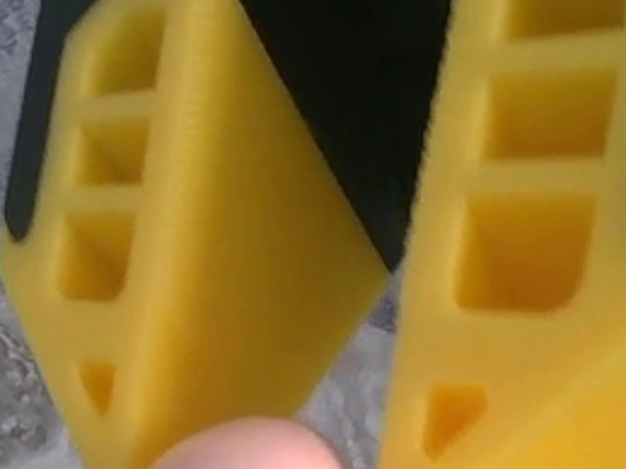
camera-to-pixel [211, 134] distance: 9.6 centimeters
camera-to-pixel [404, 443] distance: 7.1 centimeters
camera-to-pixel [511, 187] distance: 7.3 centimeters
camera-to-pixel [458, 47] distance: 8.0 centimeters
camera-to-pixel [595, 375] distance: 6.7 centimeters
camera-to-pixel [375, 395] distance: 61.6 centimeters
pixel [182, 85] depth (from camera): 9.6 centimeters
